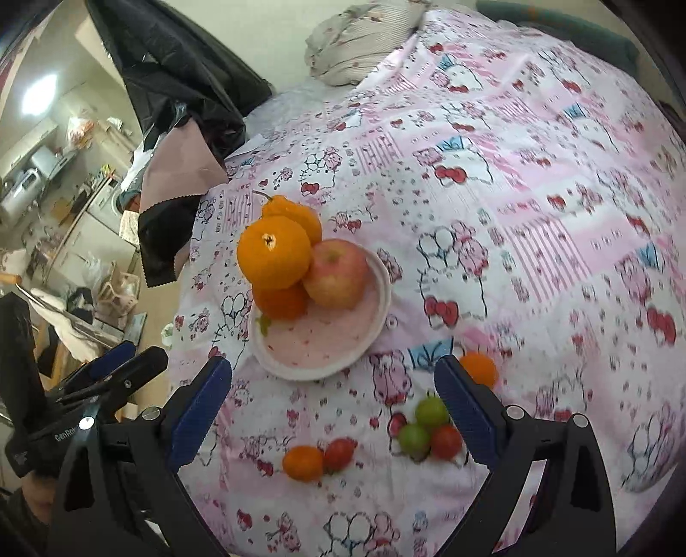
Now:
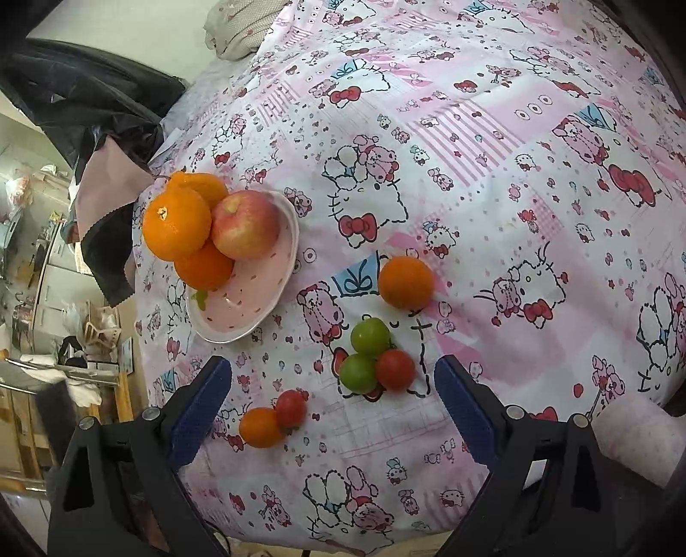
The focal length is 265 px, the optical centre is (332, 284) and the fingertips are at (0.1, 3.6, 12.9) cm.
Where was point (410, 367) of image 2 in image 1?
[459, 444]
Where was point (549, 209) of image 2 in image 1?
[595, 337]
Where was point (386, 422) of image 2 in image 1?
[423, 481]
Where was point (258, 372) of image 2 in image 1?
[310, 411]
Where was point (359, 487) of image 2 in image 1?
[383, 531]
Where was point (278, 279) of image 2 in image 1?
[355, 335]
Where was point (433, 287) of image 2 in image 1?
[495, 384]
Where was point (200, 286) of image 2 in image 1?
[268, 313]
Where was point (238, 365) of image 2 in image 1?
[291, 400]
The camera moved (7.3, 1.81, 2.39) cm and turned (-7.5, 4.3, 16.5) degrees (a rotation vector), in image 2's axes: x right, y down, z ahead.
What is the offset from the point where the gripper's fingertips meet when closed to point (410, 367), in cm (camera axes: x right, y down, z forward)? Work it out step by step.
Same point in image 1: (459, 444)
Lens distortion: too large to triangulate
Estimated depth ≈ 18.4 cm
Right of the camera ≈ 5.8 cm
Down from the camera ≈ 6.2 cm
From the fingertips = (right, down, depth) - fingertips = (5.8, 6.2, 18.4) - (0.1, 3.6, 12.9) = (5.7, 2.6, 5.5) cm
Between the fingers? no
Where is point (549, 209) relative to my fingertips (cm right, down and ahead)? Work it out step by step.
Same point in image 1: (595, 337)
Lens distortion: too large to triangulate
Estimated depth ≈ 15.5 cm
Right of the camera ≈ 17.8 cm
Down from the camera ≈ -6.2 cm
From the fingertips = (right, down, depth) - fingertips = (17.8, -6.2, 15.5) - (0.1, 3.6, 12.9) = (17.7, -9.8, 2.6) cm
Between the fingers? no
